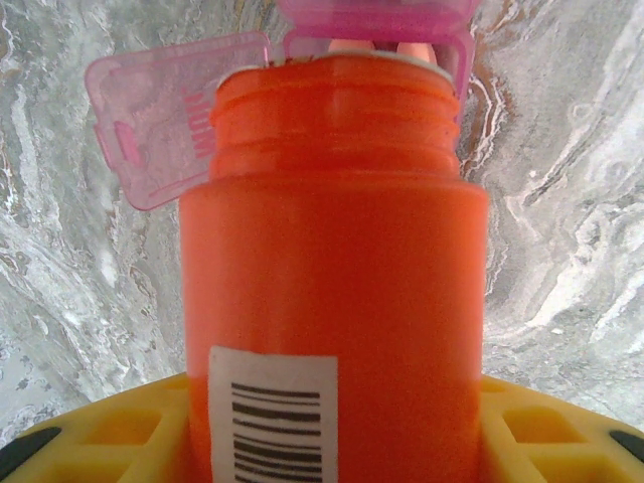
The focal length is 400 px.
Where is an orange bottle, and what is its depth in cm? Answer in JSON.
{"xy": [334, 231], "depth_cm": 5.4}
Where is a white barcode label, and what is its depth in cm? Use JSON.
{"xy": [272, 403], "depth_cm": 5.6}
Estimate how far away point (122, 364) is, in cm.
31.1
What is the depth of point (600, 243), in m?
0.10
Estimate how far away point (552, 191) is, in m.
0.10
